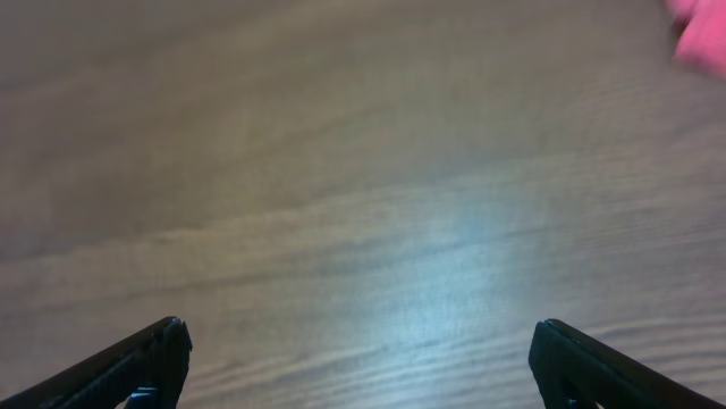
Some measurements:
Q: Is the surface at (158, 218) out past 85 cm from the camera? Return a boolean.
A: false
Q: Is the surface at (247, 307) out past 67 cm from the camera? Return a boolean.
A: false
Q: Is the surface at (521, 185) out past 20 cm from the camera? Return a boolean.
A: true
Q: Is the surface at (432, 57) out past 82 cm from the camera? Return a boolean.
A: false
